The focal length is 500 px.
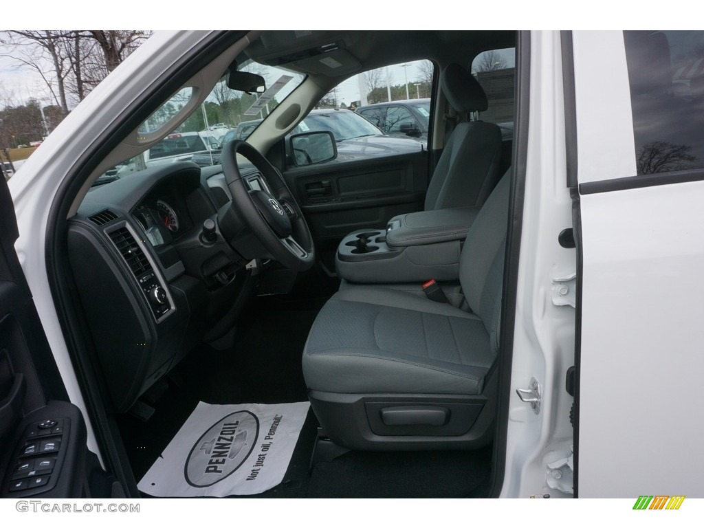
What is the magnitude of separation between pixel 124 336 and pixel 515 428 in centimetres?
100

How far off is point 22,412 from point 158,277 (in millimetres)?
590

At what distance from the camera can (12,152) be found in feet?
3.80

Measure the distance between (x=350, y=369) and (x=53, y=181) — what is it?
84cm

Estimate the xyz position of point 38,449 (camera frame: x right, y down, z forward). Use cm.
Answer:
(-58, 34, 93)

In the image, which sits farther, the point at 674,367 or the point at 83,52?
the point at 83,52

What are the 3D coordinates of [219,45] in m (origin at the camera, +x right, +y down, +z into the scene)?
(-0.28, -0.46, 1.06)

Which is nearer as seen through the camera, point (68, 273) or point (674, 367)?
point (674, 367)

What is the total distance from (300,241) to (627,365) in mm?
1405

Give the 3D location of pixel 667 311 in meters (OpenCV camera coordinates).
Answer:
(0.51, 0.08, 0.82)

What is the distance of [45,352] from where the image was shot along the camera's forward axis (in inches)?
40.4

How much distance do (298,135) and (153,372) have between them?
183cm

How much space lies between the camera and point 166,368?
1715 millimetres

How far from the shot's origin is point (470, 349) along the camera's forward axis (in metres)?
1.47

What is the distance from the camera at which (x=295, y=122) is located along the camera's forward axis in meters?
2.82

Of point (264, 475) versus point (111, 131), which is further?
point (264, 475)

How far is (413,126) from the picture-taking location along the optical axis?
3010mm

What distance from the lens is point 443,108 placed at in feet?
9.76

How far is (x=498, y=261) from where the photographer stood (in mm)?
1503

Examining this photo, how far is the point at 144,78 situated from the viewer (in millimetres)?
1044

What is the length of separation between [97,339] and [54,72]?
689 millimetres

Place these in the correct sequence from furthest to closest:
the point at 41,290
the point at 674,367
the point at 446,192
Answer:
the point at 446,192
the point at 41,290
the point at 674,367

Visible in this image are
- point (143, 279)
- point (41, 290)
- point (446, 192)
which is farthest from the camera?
point (446, 192)
